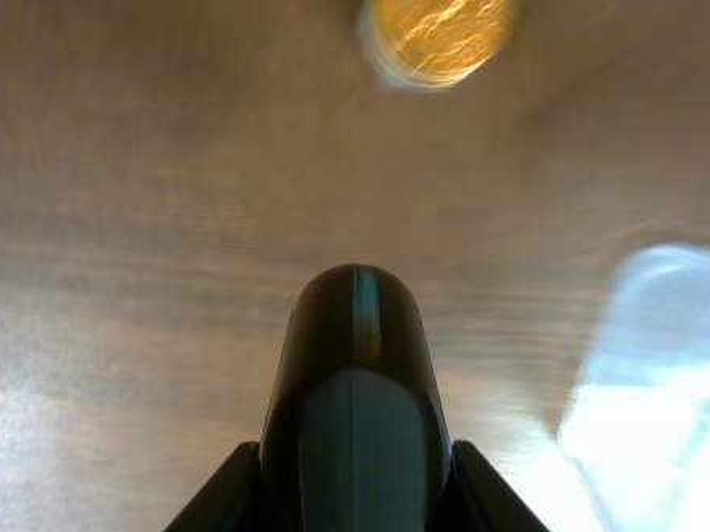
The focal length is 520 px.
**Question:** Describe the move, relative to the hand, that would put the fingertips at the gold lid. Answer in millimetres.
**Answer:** Move 24 millimeters right, 73 millimeters up and 91 millimeters forward.

